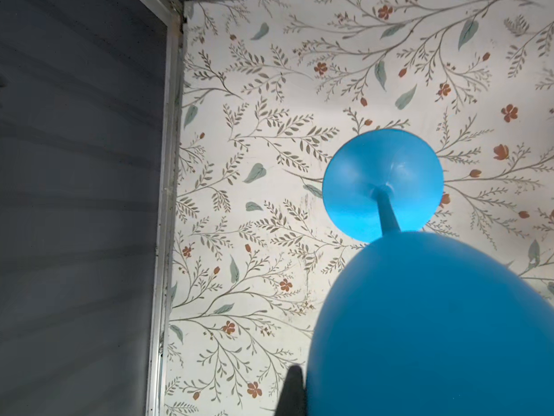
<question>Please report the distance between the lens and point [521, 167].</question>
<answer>about 29.3 centimetres</answer>
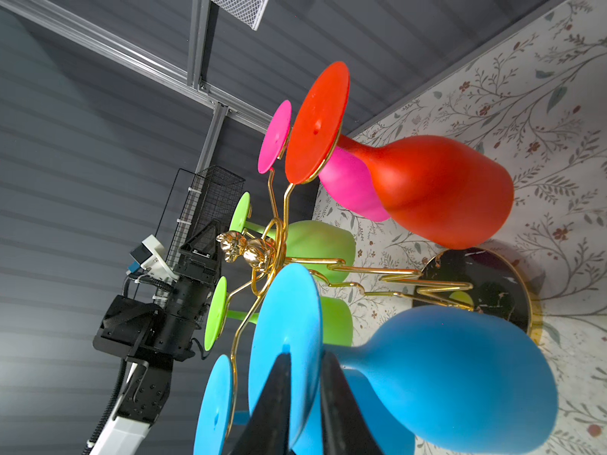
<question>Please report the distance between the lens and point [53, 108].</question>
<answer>about 62.7 centimetres</answer>
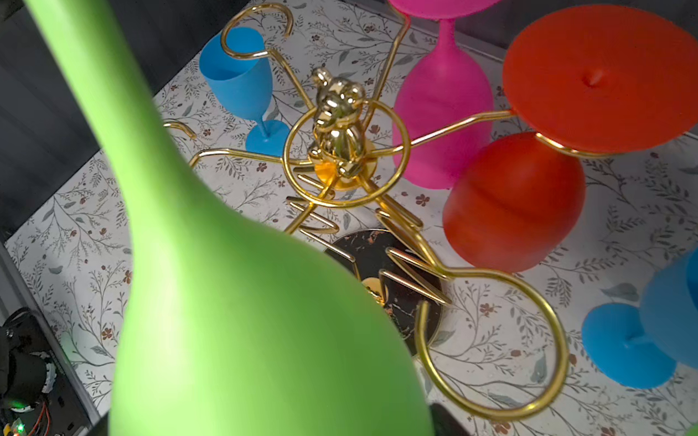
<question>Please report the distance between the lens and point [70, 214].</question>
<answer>about 55.2 centimetres</answer>
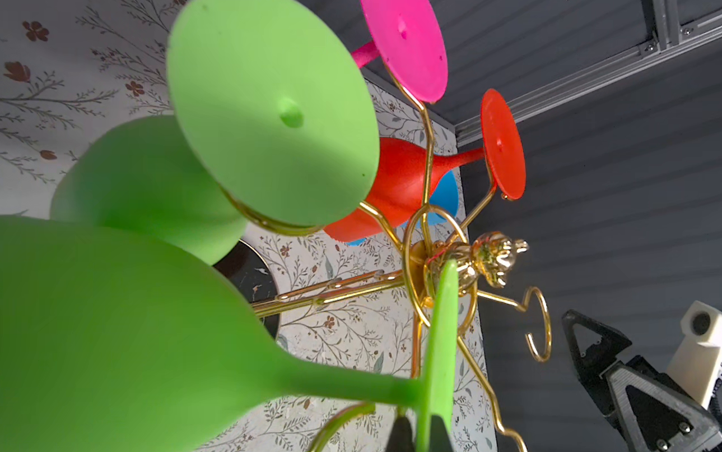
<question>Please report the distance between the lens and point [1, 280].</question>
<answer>about 11.8 centimetres</answer>
